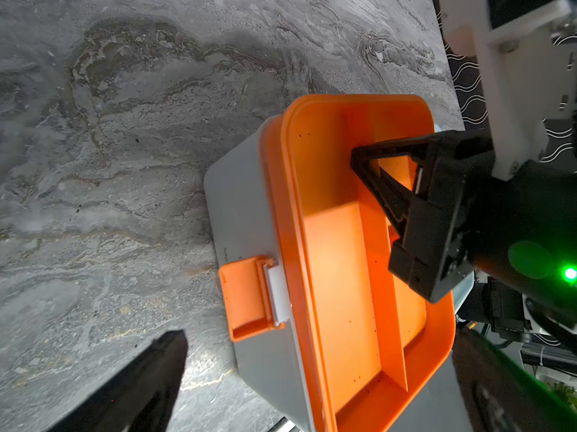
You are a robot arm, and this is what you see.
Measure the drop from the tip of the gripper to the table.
around 0.207 metres

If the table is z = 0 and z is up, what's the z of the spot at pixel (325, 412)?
around 0.139 metres

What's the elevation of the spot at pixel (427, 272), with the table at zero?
around 0.213 metres

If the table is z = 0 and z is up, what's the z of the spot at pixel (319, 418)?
around 0.133 metres

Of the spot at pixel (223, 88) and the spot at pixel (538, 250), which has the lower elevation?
the spot at pixel (223, 88)

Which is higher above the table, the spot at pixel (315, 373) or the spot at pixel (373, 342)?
the spot at pixel (315, 373)

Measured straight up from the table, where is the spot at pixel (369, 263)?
around 0.128 metres

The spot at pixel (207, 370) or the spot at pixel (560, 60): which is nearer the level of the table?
the spot at pixel (207, 370)

